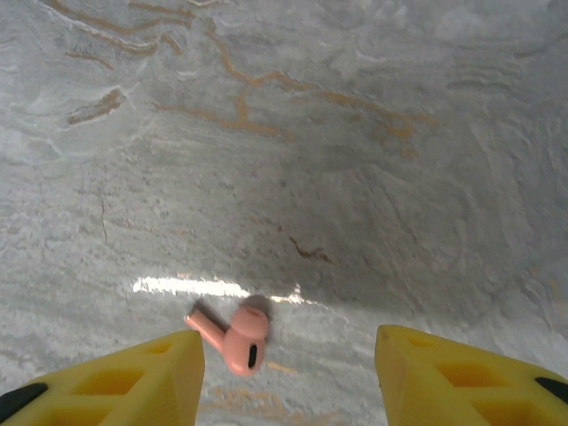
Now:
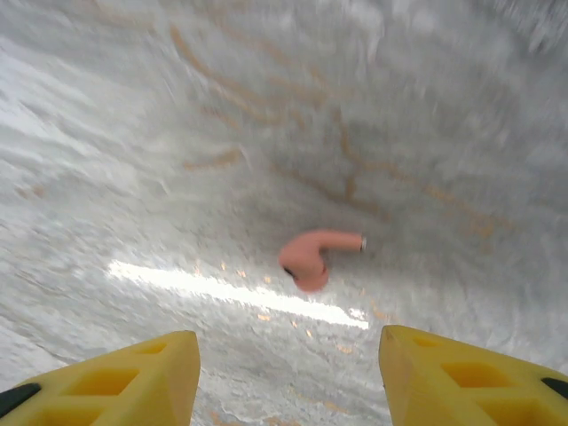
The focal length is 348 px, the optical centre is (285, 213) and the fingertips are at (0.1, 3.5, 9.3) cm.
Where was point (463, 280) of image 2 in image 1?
[391, 196]
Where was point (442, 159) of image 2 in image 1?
[337, 54]
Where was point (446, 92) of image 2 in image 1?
out of view
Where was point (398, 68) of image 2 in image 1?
out of view
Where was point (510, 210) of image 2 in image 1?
[429, 101]
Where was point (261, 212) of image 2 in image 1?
[155, 157]
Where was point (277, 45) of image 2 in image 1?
out of view
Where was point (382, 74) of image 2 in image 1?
out of view
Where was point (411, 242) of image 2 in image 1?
[321, 161]
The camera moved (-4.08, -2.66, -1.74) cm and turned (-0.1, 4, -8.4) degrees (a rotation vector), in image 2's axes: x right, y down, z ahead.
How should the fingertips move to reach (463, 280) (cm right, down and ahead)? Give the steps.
Same point in image 1: (391, 196)
Lens distortion: small
Without the rotation = (391, 196) rotated by (0.1, -4, 8.4) degrees = (366, 209)
Parallax in x = 366 - 463 = -97 px
Pixels from centre = 366 - 285 = 81 px
Depth = (focal length × move right - pixels from centre × move ahead) / parallax = (348 × (-4.08) - 81 × (-1.74)) / (-97) = (-1419.84 - (-140.94)) / (-97) = -1278.9 / (-97) = 13.2 cm
Right of the camera = (x - centre x) × depth / focal length = (463 - 285) × 13.2 / 348 = 6.8 cm
Down from the camera = (y - centre y) × depth / focal length = (280 - 213) × 13.2 / 348 = 2.5 cm
From the fingertips = (right, down, depth) - fingertips = (6.8, 2.5, 13.2) - (0.1, 3.5, 9.3) = (6.7, -1.0, 3.9) cm
Between the fingers? no
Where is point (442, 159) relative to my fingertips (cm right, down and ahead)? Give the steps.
Same point in image 1: (337, 54)
Lens distortion: small
Without the rotation = (337, 54) rotated by (0.1, -4, 8.4) degrees = (335, 62)
Parallax in x = 335 - 442 = -107 px
Pixels from centre = 335 - 285 = 50 px
Depth = (focal length × move right - pixels from centre × move ahead) / parallax = (348 × (-4.08) - 50 × (-1.74)) / (-107) = (-1419.84 - (-87)) / (-107) = -1332.84 / (-107) = 12.5 cm
Right of the camera = (x - centre x) × depth / focal length = (442 - 285) × 12.5 / 348 = 5.6 cm
Down from the camera = (y - centre y) × depth / focal length = (159 - 213) × 12.5 / 348 = -1.9 cm
From the fingertips = (right, down, depth) - fingertips = (5.6, -1.9, 12.5) - (0.1, 3.5, 9.3) = (5.5, -5.4, 3.2) cm
Between the fingers? no
